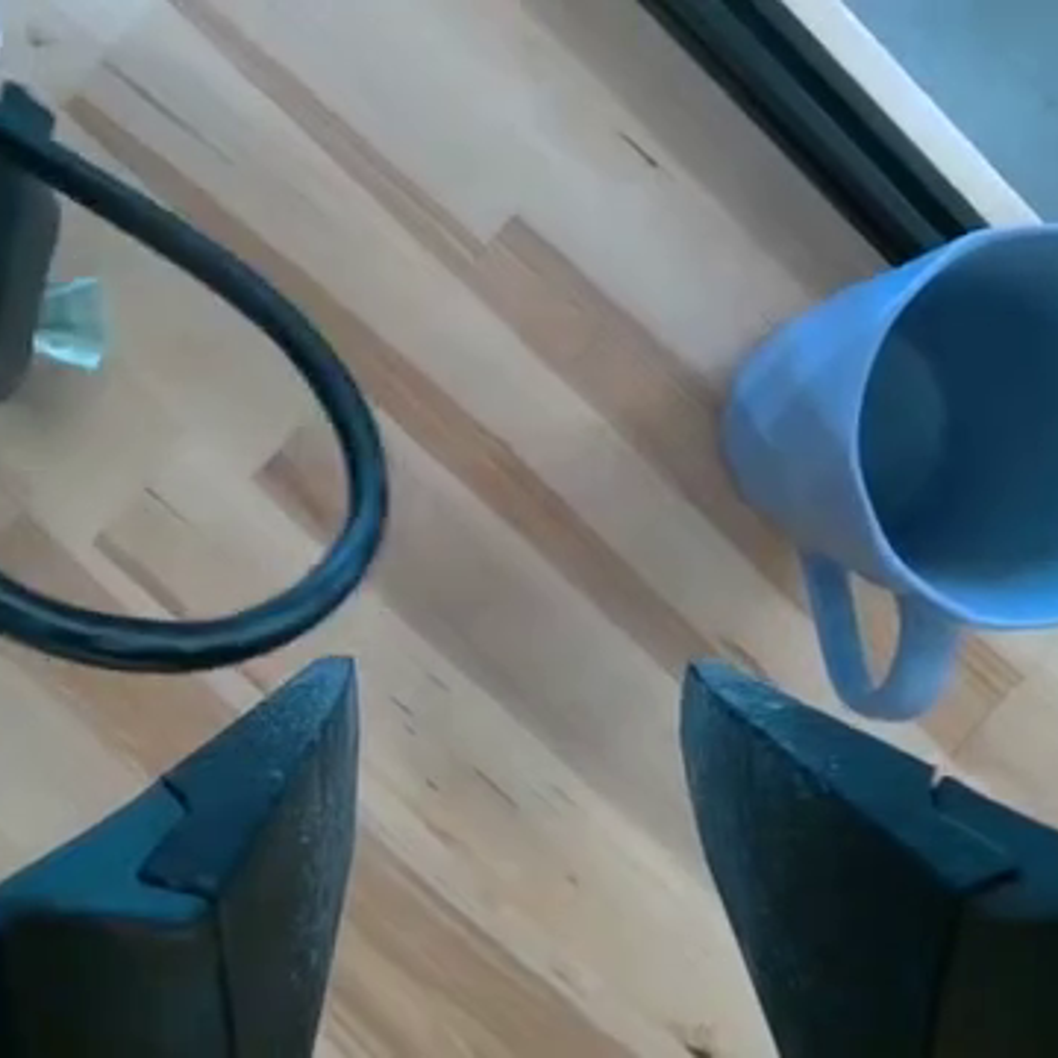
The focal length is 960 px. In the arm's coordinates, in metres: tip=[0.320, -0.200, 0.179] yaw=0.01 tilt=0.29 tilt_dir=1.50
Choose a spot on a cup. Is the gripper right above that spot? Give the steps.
Cup: at (977, 421)
Going straight down, the gripper lands at: (463, 547)
Error right in the image ~ 0.144 m
Error up in the image ~ 0.040 m
Image right, in the arm's axes = (cos(yaw), sin(yaw)) = (cos(0.01), sin(0.01)) = (1.000, 0.010)
Image up, in the arm's axes = (-sin(yaw), cos(yaw)) = (-0.010, 1.000)
Move = error right * image right + error up * image up = 0.144 * (1.000, 0.010) + 0.040 * (-0.010, 1.000) = (0.144, 0.041) m
Goal = tip + move = (0.320, -0.200) + (0.144, 0.041) = (0.464, -0.159) m
Distance to move = sqrt(0.144**2 + 0.041**2) = 0.150 m
Lined up (within 0.02 m)? 0.150 >= 0.02, so no
